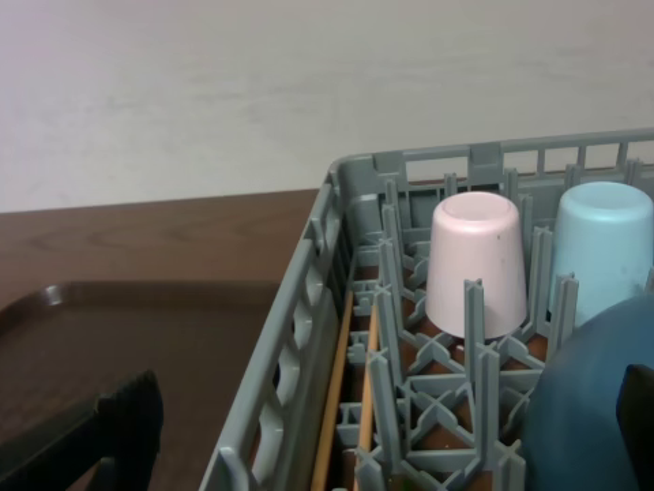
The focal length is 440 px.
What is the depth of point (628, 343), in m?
0.187
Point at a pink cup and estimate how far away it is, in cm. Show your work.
Location: (474, 229)
Edge pixels: (429, 265), (522, 265)
Span in the image = 522 - 429 = 93 px
True span ≈ 6.2 cm
Distance = focal length * true span / span in the image = 440 * 6.2 / 93 = 29.3 cm
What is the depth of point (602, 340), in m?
0.192
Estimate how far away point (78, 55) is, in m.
0.565
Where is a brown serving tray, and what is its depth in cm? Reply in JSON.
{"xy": [81, 334], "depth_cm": 39.7}
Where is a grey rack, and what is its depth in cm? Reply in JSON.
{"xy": [368, 224], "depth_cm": 45.9}
